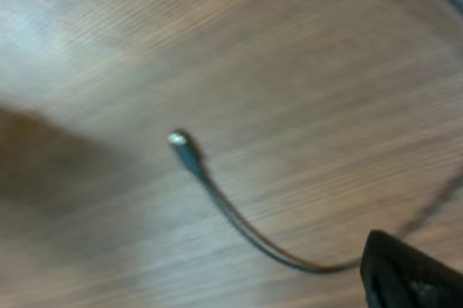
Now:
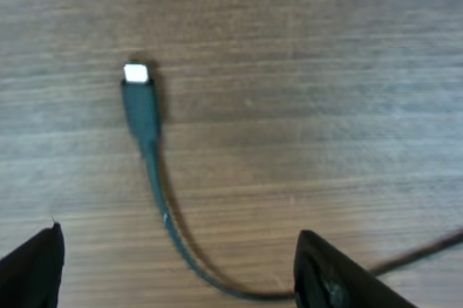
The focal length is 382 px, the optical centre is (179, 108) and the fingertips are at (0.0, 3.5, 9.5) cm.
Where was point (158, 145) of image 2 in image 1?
[204, 172]
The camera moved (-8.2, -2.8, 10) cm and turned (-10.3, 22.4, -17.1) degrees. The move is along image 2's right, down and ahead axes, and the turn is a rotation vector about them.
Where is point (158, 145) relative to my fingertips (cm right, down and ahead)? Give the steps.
Match in image 1: (204, 172)
Lens distortion: small
Corrected for the turn = (204, 172) rotated by (10.3, -22.4, 17.1) degrees = (42, 86)
Shift in x = 42 - 158 = -116 px
Pixels from centre = 42 - 179 = -137 px
Depth = (focal length · move right - pixels from centre · move ahead) / shift = (382 · (-8.2) - (-137) · 10) / (-116) = (-3132.4 - (-1370)) / (-116) = -1762.4 / (-116) = 15.2 cm
Right of the camera = (x - centre x) · depth / focal length = (158 - 179) · 15.2 / 382 = -0.8 cm
Down from the camera = (y - centre y) · depth / focal length = (145 - 108) · 15.2 / 382 = 1.5 cm
From the fingertips = (right, down, depth) - fingertips = (-0.8, 1.5, 15.2) - (0.0, 3.5, 9.5) = (-0.8, -2.0, 5.7) cm
Between the fingers? no
